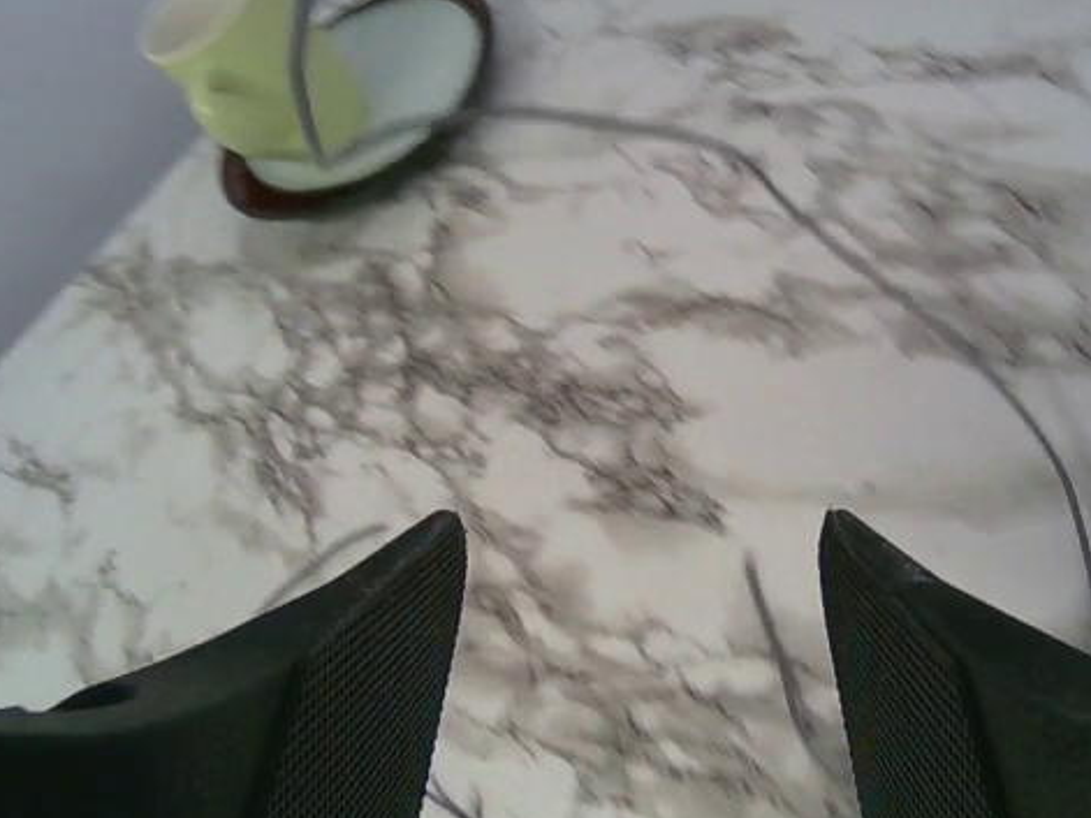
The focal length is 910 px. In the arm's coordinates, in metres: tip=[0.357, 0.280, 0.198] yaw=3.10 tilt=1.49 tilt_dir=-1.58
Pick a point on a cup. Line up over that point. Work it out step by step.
Cup: pixel (218, 26)
Going straight down, the gripper lands at: (861, 784)
Offset right in the picture ~ -0.254 m
Offset up in the picture ~ 0.362 m
Picture right, in the arm's axes = (cos(yaw), sin(yaw)) = (cos(3.10), sin(3.10)) = (-0.999, 0.042)
Picture up, in the arm's axes = (-sin(yaw), cos(yaw)) = (-0.042, -0.999)
Move = offset right * picture right + offset up * picture up = -0.254 * (-0.999, 0.042) + 0.362 * (-0.042, -0.999) = (0.239, -0.372) m
Target = tip + move = (0.357, 0.280) + (0.239, -0.372) = (0.596, -0.092) m
Length of the move = sqrt(0.239**2 + (-0.372)**2) = 0.442 m
Lined up to begin with (within 0.02 m)? 0.442 >= 0.02, so no
